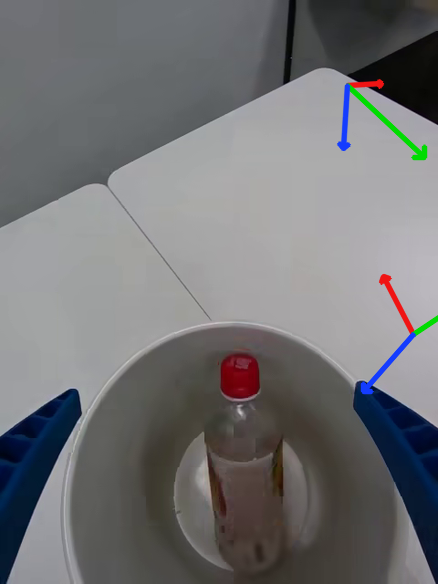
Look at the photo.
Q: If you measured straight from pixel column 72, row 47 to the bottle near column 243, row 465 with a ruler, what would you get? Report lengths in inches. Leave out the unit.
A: 57.2
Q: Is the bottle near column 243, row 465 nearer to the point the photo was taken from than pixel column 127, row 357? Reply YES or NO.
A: YES
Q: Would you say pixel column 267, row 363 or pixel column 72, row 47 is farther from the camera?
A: pixel column 72, row 47
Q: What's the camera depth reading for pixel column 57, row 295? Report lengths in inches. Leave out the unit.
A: 22.7
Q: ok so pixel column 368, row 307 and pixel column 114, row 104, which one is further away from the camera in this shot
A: pixel column 114, row 104
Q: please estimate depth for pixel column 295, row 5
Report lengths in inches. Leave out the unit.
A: 62.3
